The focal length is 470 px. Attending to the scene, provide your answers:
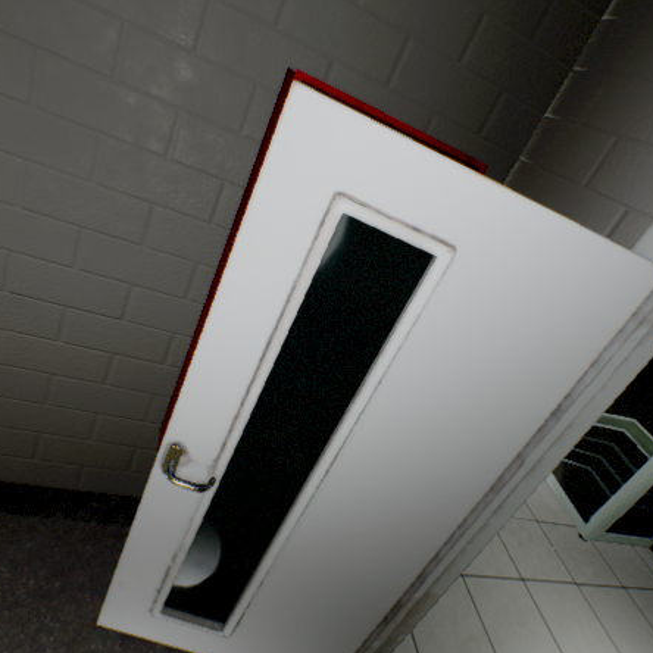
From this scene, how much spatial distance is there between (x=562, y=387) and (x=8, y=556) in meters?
2.20

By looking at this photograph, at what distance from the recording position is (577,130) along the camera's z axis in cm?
157

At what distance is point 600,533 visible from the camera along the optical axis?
144 inches

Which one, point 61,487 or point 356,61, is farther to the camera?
point 61,487

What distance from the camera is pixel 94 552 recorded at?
2109 millimetres

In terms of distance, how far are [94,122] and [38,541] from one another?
173 centimetres

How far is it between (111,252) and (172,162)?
0.41 meters

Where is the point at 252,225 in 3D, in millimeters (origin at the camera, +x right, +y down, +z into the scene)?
(-174, -240, 1129)

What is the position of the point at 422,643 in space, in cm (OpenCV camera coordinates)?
(49, 161, 236)

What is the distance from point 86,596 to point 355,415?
1.49m

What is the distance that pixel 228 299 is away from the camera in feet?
4.00

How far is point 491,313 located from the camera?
119cm

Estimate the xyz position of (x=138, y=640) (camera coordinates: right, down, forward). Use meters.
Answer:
(-0.74, 1.25, 1.89)

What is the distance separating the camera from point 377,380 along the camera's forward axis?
1282 millimetres

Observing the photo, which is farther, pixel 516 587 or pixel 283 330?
pixel 516 587

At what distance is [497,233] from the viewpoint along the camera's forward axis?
1.10 meters

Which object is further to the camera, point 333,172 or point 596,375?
point 596,375

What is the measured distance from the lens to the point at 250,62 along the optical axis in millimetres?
1495

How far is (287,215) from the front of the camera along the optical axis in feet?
3.65

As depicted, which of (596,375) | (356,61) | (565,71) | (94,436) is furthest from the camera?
(94,436)

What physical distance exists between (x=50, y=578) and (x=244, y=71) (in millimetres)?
2078

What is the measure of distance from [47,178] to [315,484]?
1.32 metres

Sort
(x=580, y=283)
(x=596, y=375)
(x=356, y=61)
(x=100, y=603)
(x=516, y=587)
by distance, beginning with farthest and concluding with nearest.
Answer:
(x=516, y=587)
(x=100, y=603)
(x=356, y=61)
(x=596, y=375)
(x=580, y=283)
